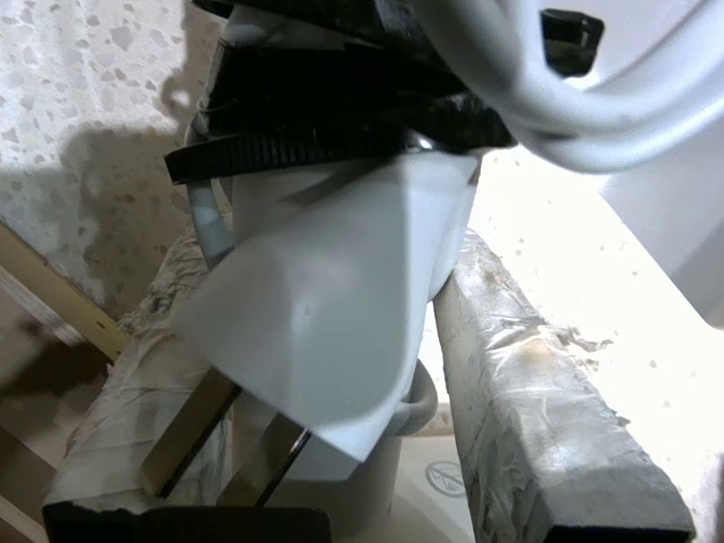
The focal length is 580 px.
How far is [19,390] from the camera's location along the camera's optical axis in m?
0.646

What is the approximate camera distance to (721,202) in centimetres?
31.2

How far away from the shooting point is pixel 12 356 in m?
0.640

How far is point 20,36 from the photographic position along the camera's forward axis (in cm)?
14.1

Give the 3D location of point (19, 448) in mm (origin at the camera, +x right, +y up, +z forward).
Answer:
(-415, -216, 651)

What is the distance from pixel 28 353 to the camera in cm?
64.6

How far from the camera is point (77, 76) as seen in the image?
14.8cm

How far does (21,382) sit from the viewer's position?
64.6 cm

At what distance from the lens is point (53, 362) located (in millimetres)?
657

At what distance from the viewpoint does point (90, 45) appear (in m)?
0.149
